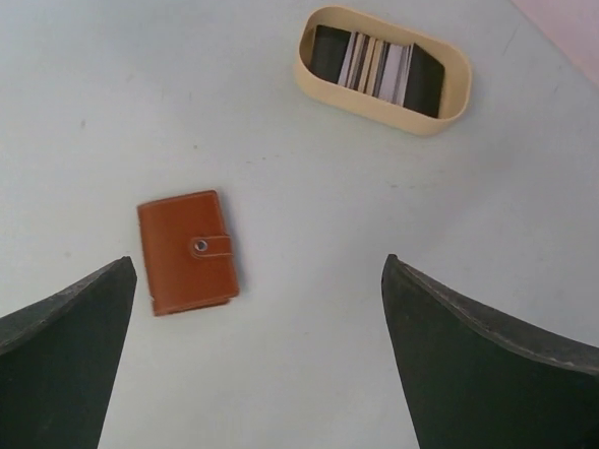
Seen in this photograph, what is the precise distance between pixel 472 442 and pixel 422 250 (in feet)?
1.255

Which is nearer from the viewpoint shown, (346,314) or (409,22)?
(346,314)

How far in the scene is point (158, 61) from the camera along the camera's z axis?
0.460 metres

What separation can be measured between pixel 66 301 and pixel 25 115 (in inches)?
15.97

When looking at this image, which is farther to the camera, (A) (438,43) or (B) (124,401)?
(A) (438,43)

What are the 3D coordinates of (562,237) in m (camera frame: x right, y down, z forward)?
(0.286, 0.014, 0.502)

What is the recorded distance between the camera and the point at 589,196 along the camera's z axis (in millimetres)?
525

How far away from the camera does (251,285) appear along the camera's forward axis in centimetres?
41.6

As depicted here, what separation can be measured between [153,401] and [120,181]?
8.16 inches

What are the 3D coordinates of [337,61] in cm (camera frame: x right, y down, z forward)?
(4.0, -17.8, 48.0)

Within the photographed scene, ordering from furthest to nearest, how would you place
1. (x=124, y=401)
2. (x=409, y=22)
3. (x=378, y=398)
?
(x=409, y=22) > (x=378, y=398) > (x=124, y=401)

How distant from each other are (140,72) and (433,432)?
0.451 meters

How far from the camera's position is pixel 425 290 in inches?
4.58

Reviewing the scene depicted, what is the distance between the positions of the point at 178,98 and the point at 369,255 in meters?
0.258

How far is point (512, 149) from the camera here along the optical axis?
1.708ft

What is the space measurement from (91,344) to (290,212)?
0.342 m

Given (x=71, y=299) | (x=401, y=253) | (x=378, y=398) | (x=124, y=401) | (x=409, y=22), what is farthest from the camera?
(x=409, y=22)

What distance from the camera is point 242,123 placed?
0.459m

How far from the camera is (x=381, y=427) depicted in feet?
1.331

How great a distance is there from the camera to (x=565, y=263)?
49.3 centimetres

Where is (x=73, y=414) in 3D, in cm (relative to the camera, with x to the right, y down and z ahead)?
(-5.2, 4.4, 9.7)

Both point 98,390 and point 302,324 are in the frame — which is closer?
point 98,390

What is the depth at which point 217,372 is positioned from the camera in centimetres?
38.9
